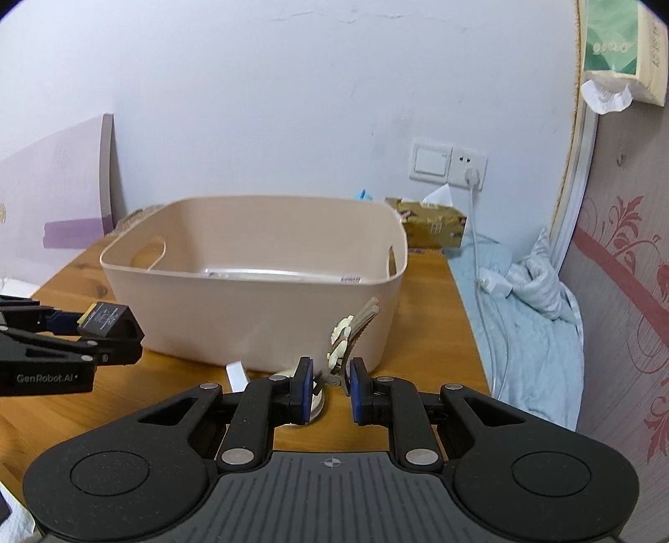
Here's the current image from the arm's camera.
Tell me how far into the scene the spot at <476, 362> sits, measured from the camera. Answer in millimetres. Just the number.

318

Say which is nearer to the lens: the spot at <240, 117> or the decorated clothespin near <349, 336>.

decorated clothespin near <349, 336>

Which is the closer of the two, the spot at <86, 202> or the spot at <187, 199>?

spot at <187, 199>

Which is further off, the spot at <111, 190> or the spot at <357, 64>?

spot at <111, 190>

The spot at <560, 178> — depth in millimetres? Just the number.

575

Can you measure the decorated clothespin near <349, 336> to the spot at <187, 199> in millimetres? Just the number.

358

